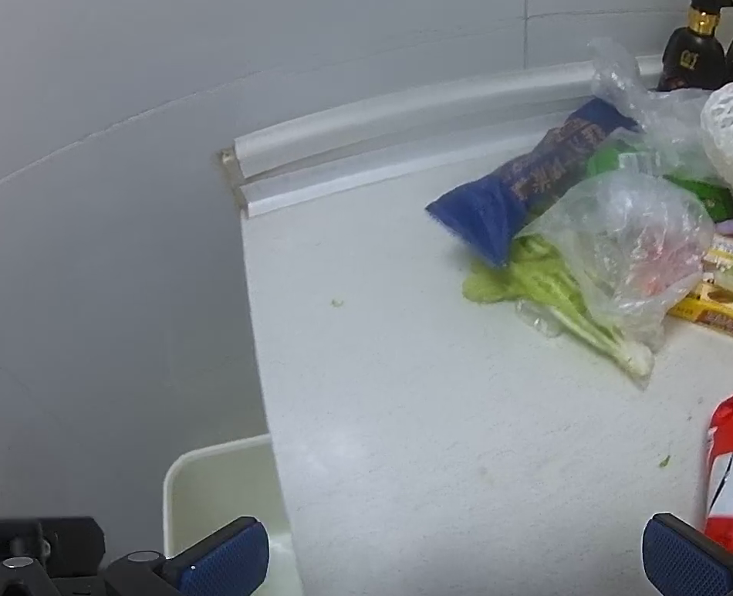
between the point at (170, 125) and the worktop near (456, 436) which is further from camera
Answer in a sentence. -> Between the point at (170, 125) and the worktop near (456, 436), the greater distance from the camera belongs to the point at (170, 125).
Is the gap between the camera and the point at (358, 221) smaller than 20 inches? (Y/N) -> Y
Compute the depth of the point at (618, 446) in camera coordinates. (in inches) Tell me briefly. -> The point at (618, 446) sits 9.2 inches from the camera.
Does the point at (86, 100) appear deeper in the image than the point at (569, 259)? (Y/N) -> Y
What's the 3D distance the point at (569, 259) to the point at (437, 409)? (in inches) Answer in a sentence. -> The Euclidean distance from the point at (569, 259) to the point at (437, 409) measures 4.1 inches.
